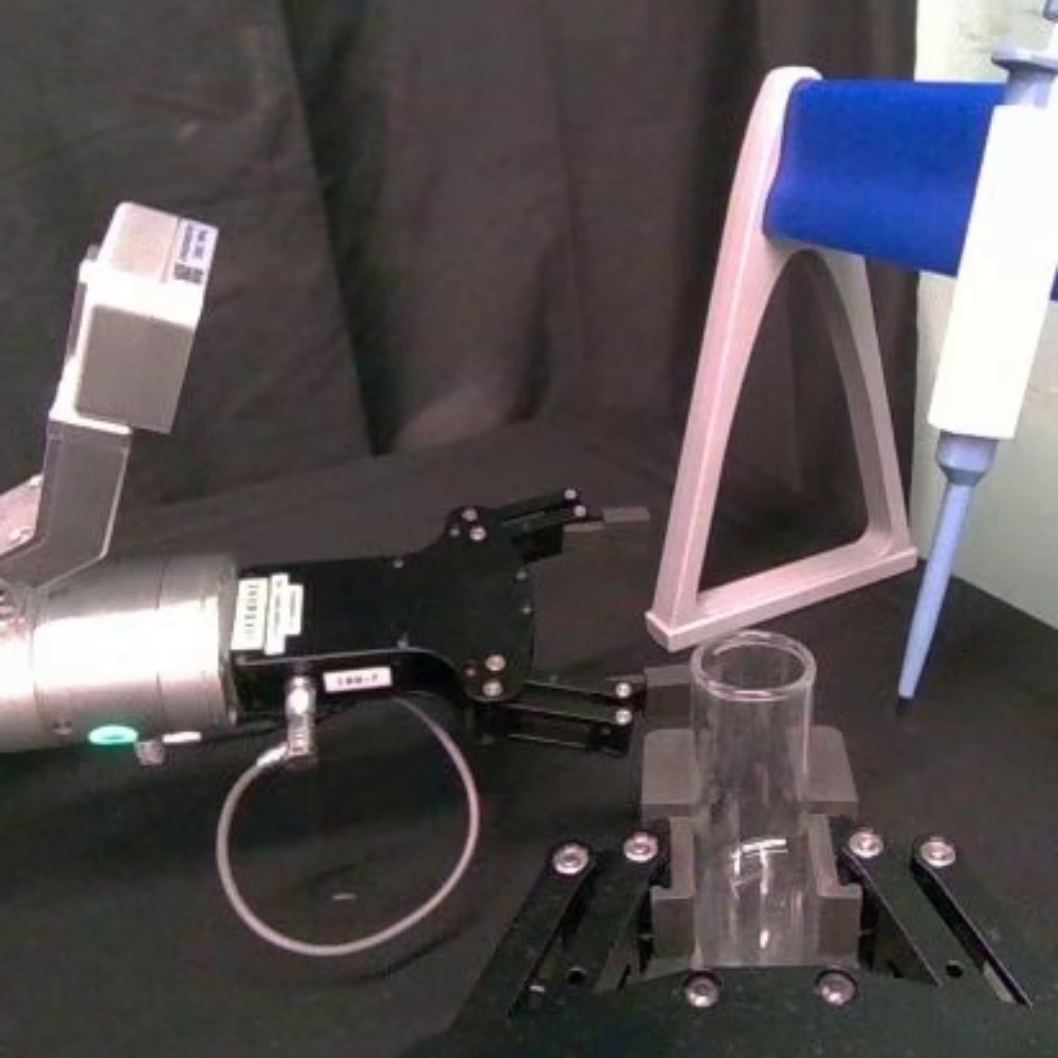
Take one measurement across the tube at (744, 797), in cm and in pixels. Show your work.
Actual span ≈ 1.6 cm
Opposite edges: (699, 797), (807, 797)
Span in the image = 807 − 699 = 108 px
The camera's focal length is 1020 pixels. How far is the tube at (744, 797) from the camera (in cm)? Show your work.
Distance from the camera = focal length × actual span ÷ span in the image = 1020 × 1.6 ÷ 108 = 15.1 cm
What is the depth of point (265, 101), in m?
0.664
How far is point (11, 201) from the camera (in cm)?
61.1
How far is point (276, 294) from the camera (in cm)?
70.9
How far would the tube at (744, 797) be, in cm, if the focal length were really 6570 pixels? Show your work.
Distance from the camera = focal length × actual span ÷ span in the image = 6570 × 1.6 ÷ 108 = 97.3 cm
